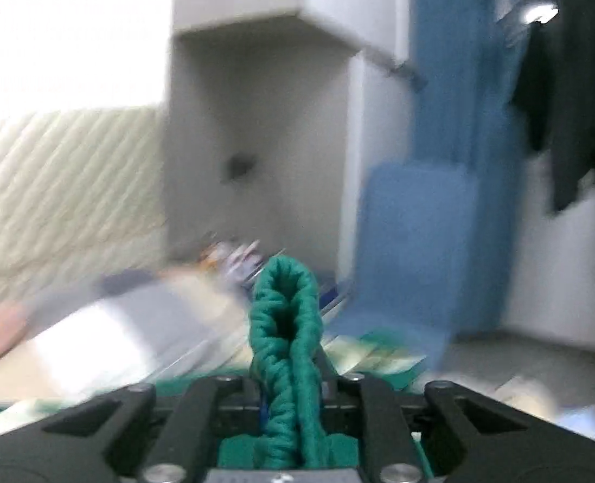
1. How far into the scene is point (252, 128), counting from the camera? Measure in meters.
The z-distance from the camera to point (252, 128) is 1.54 m.
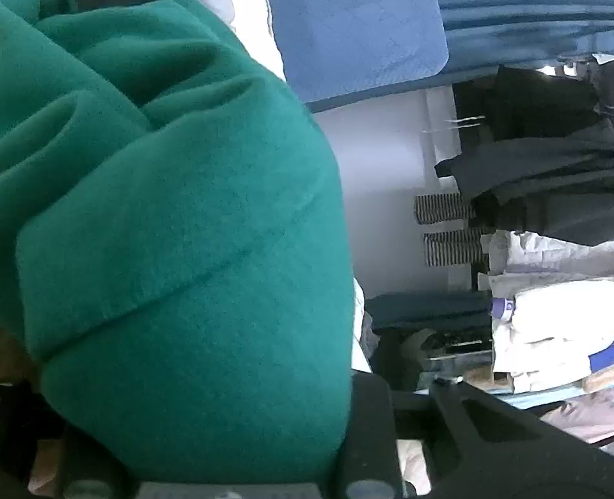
2. How far into the scene is point (182, 418), counting from the camera? Measure in meters.
The z-distance from the camera to point (182, 418) is 0.07 m.
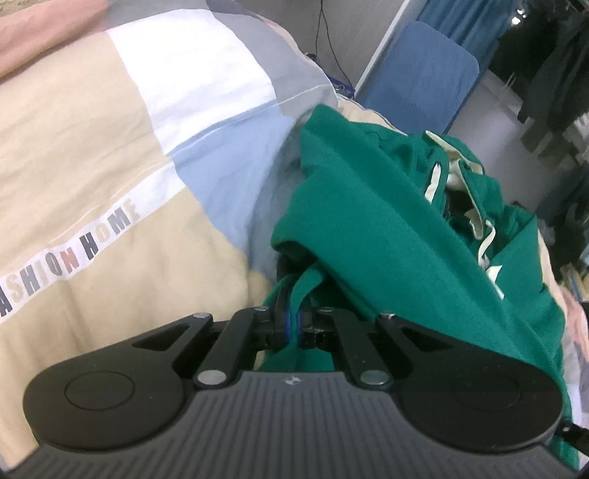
3. How far into the scene is point (393, 64), counting from the camera? Measure in meters.
The z-distance from the camera to point (393, 64) is 0.95 m.
